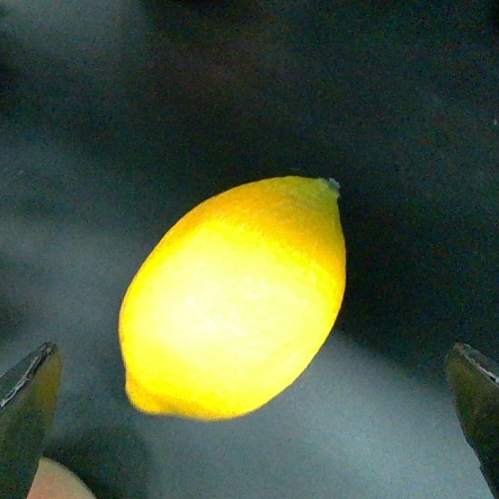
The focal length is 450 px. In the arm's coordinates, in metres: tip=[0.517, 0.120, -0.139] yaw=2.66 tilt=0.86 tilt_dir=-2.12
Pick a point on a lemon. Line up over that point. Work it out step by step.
Lemon: at (235, 300)
Spot straight below the gripper: (236, 369)
Gap right in the picture ≈ -0.001 m
Gap up in the picture ≈ 0.017 m
Picture right, in the arm's axes = (cos(yaw), sin(yaw)) = (cos(2.66), sin(2.66)) = (-0.886, 0.463)
Picture up, in the arm's axes = (-sin(yaw), cos(yaw)) = (-0.463, -0.886)
Move = gap right · picture right + gap up · picture up = -0.001 · (-0.886, 0.463) + 0.017 · (-0.463, -0.886) = (-0.007, -0.016) m
New position = tip + move = (0.517, 0.120) + (-0.007, -0.016) = (0.510, 0.104) m
Length of the move = √((-0.007)² + (-0.016)²) = 0.017 m
Lined up to begin with (within 0.02 m)? 0.017 < 0.02, so yes
